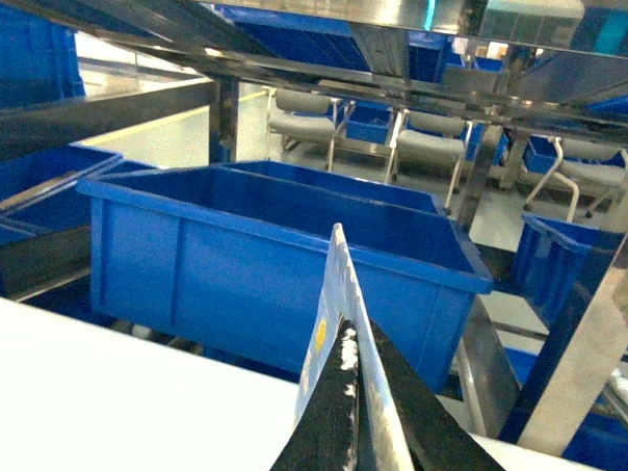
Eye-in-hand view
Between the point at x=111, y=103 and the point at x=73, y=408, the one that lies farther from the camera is the point at x=111, y=103.
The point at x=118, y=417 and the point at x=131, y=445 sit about 1.3 in from each other.
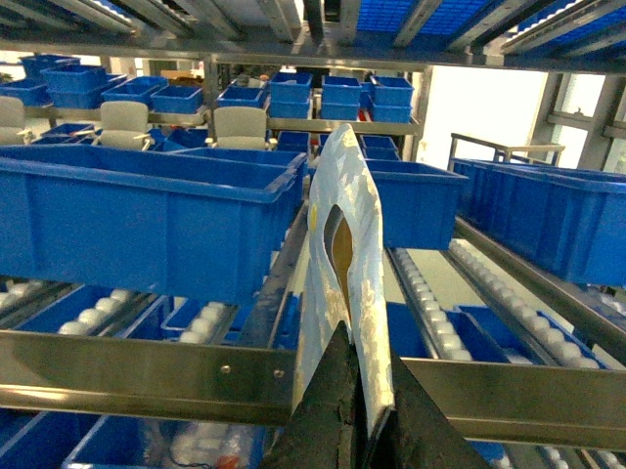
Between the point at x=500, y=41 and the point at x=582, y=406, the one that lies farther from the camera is the point at x=500, y=41.
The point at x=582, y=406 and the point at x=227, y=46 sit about 43.9 in from each other.
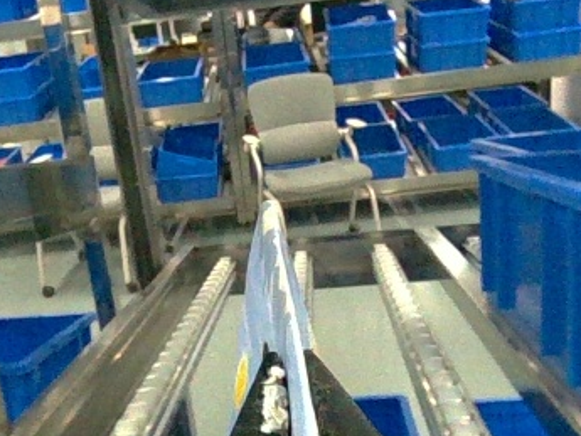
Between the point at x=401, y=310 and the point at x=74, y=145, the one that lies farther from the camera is the point at x=74, y=145.
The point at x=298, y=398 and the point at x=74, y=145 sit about 43.1 in from each other.
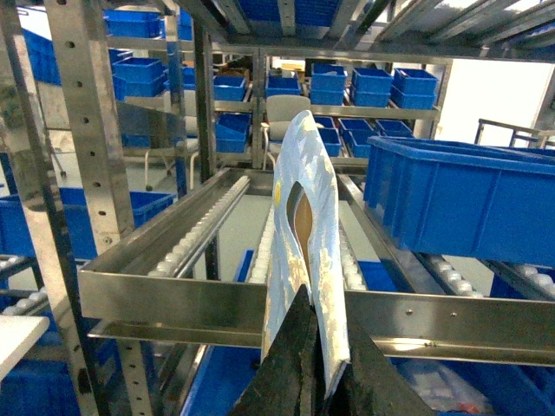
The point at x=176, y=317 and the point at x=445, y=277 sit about 16.7 in from each other.
